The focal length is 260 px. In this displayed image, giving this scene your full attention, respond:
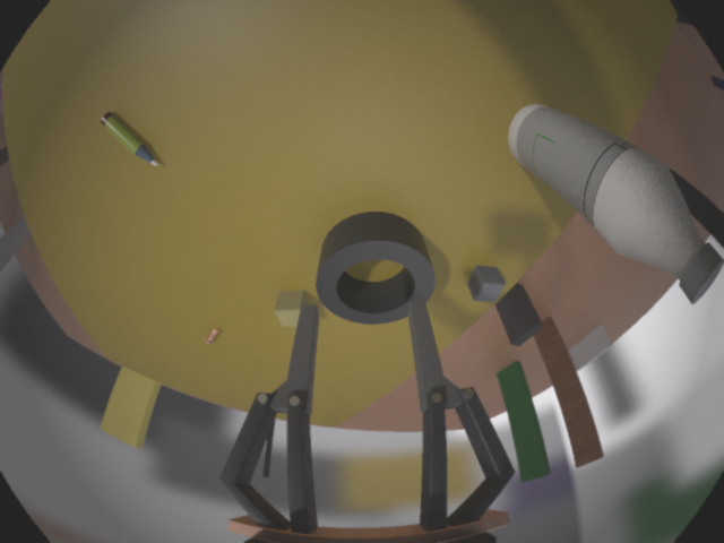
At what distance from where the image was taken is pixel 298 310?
0.291 metres

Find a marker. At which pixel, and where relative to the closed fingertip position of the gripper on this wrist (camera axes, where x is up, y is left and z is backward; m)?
[127, 137], offset (0.153, 0.231, -0.009)

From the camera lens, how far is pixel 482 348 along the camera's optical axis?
2084 millimetres

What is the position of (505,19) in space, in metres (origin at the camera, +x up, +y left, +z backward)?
(0.201, -0.114, -0.110)

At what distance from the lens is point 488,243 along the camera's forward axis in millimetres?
268

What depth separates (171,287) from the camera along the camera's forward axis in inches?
12.36

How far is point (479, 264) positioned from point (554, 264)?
159.2cm

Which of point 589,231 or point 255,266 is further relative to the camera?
point 589,231

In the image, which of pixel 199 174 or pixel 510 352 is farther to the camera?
pixel 510 352

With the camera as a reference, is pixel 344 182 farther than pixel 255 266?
No

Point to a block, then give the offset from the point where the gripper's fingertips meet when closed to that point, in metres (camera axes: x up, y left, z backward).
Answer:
(290, 307), offset (-0.021, 0.086, -0.153)

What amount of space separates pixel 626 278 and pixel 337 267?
284.7 centimetres

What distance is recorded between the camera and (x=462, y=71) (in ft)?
0.490

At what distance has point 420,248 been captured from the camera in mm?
223

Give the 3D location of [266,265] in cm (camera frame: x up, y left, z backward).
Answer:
(0.7, 11.2, -28.7)

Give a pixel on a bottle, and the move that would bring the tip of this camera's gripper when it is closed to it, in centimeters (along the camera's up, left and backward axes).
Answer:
(617, 192), offset (6.3, -13.2, 6.0)

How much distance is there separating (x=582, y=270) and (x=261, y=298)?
210.4 cm

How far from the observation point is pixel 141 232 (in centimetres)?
24.4

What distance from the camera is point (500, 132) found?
18.2 centimetres

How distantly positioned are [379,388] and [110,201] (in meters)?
0.611
